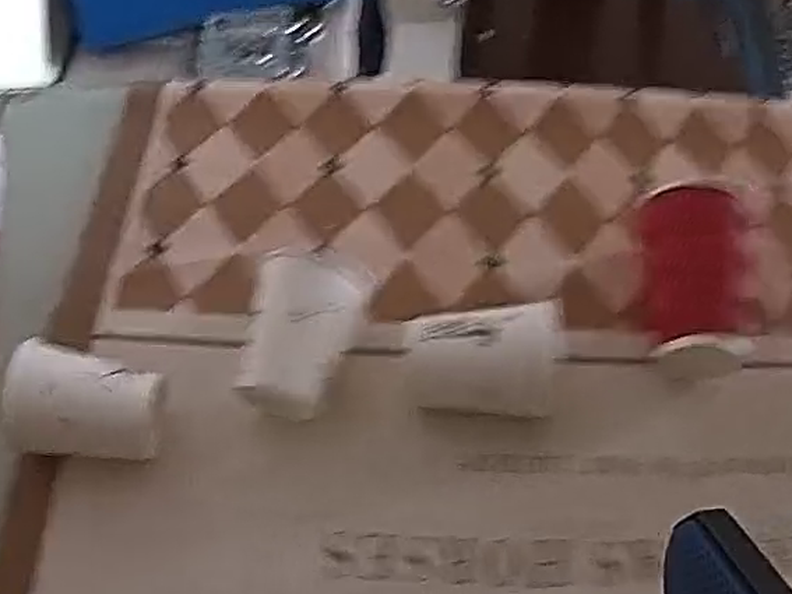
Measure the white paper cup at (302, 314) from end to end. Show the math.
Physical span ≈ 10.3 cm
Edges: (269, 412), (324, 254)
Span in the image = √((324 - 269)² + (412 - 254)²) = 167 px
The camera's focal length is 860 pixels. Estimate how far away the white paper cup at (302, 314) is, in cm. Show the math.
Distance from the camera = focal length · physical span / span in the image = 860 · 10.3 / 167 = 53.0 cm
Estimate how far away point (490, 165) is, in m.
0.66
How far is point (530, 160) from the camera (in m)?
0.66
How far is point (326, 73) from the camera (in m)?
1.19
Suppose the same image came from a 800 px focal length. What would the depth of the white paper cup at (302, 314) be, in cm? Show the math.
Distance from the camera = focal length · physical span / span in the image = 800 · 10.3 / 167 = 49.3 cm
